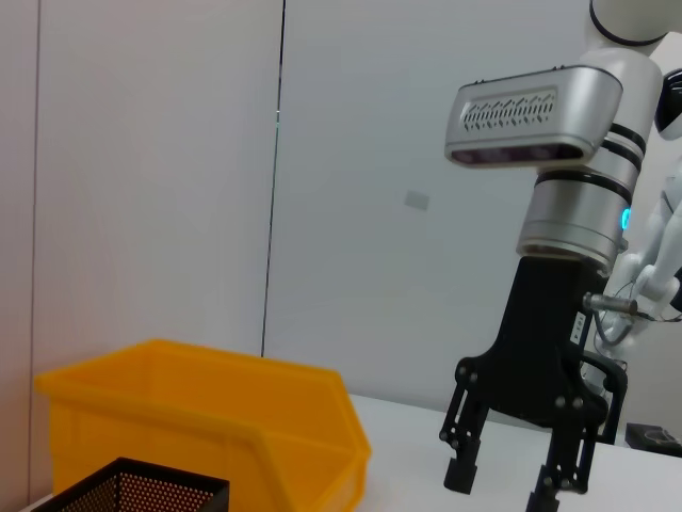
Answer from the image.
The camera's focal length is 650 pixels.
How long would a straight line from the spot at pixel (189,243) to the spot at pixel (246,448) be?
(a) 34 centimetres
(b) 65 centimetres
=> a
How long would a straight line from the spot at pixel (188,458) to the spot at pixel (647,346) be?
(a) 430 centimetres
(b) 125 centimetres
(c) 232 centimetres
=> c
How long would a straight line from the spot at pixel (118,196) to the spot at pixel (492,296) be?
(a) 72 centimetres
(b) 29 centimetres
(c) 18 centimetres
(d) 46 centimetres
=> d
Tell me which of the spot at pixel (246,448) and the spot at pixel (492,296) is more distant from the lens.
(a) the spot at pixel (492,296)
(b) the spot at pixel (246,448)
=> a
